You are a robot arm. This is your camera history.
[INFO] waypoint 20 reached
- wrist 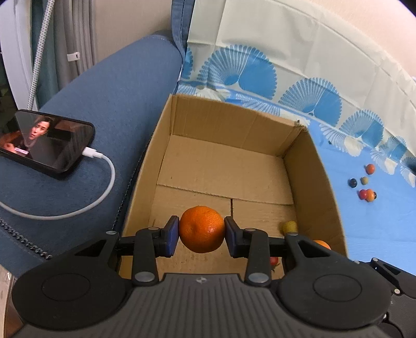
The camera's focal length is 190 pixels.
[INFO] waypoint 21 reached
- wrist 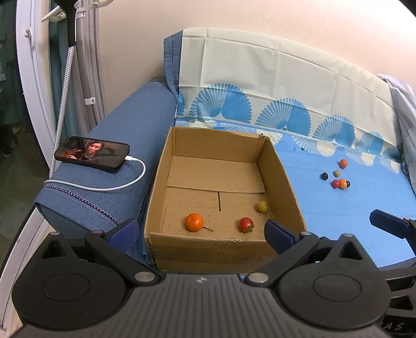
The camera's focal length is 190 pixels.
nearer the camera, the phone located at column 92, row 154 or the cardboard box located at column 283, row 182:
phone
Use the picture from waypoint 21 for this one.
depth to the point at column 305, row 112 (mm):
761
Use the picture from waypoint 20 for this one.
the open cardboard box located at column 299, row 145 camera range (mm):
369
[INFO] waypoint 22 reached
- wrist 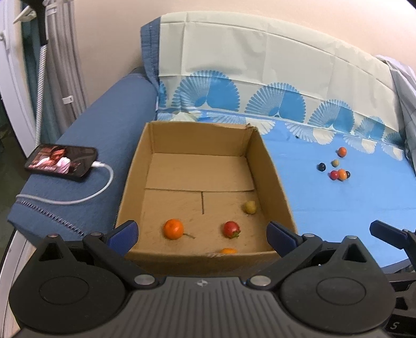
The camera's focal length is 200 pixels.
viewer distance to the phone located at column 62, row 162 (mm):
285
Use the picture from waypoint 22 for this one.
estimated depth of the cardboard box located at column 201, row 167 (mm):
516
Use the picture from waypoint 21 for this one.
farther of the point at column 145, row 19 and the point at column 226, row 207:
point at column 145, row 19
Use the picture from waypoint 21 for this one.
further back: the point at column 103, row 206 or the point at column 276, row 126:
point at column 276, row 126
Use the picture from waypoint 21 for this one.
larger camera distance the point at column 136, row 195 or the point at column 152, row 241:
point at column 136, row 195
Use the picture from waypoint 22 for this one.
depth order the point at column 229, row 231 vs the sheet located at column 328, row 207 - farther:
sheet located at column 328, row 207
